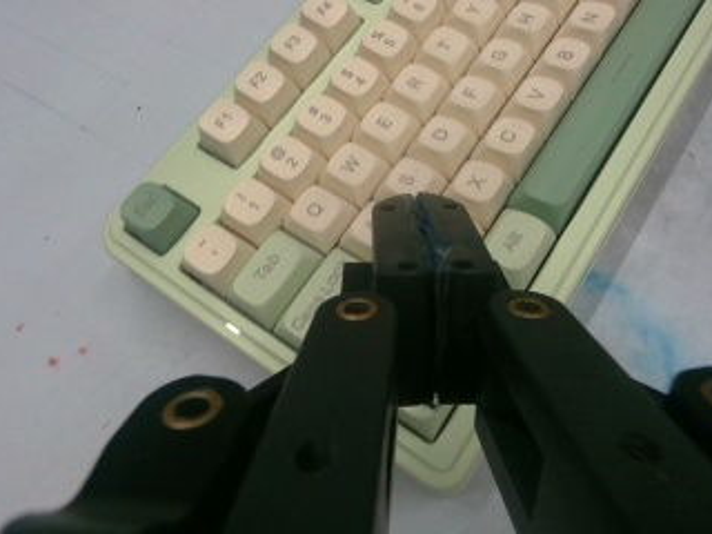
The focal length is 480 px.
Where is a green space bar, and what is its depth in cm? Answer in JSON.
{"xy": [564, 167], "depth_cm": 14.5}
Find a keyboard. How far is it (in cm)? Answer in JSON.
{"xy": [488, 103], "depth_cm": 15.7}
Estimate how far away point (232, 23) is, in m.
0.238
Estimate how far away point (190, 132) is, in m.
0.172
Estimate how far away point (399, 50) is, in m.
0.167
